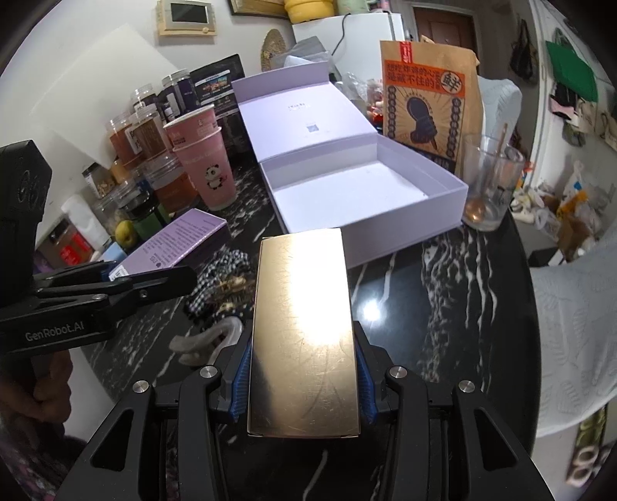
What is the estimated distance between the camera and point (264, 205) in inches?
14.58

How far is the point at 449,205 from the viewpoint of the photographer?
0.231m

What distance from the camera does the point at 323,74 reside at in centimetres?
42.2

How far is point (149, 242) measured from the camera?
0.149 m

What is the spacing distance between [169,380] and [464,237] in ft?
1.226

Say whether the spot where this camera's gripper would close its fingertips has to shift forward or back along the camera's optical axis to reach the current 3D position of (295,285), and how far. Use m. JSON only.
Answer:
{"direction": "back", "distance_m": 0.021}

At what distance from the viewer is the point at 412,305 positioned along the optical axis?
0.673ft

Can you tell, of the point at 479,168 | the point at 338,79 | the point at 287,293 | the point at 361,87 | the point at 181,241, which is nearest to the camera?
the point at 287,293

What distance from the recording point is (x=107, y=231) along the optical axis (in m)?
0.380

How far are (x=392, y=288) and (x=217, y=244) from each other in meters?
0.166

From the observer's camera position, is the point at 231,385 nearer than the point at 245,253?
Yes

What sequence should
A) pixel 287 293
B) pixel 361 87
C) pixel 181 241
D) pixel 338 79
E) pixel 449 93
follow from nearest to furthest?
pixel 287 293 < pixel 181 241 < pixel 449 93 < pixel 361 87 < pixel 338 79

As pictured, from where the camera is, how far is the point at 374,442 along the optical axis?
0.133 metres

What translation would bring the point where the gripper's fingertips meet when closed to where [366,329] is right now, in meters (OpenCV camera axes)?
(0.055, 0.022, 0.071)

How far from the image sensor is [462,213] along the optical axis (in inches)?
10.00

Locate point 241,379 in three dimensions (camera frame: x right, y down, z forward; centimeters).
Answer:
(-2.3, 4.3, 7.8)

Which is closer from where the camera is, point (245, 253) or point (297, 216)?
point (245, 253)

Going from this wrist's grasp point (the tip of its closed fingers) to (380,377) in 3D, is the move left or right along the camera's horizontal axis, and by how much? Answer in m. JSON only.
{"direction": "right", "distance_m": 0.025}

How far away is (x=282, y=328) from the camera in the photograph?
0.320ft

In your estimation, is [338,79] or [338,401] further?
[338,79]

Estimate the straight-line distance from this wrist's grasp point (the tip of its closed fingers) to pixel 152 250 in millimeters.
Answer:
117

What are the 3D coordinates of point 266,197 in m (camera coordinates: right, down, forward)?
(-0.063, -0.112, 0.389)

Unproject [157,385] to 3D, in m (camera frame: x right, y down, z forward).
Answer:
(-0.154, 0.128, 0.190)

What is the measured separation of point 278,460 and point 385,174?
41.1 cm

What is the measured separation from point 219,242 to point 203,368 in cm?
9.7

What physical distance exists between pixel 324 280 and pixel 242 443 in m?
0.155

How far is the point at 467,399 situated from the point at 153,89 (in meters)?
0.643
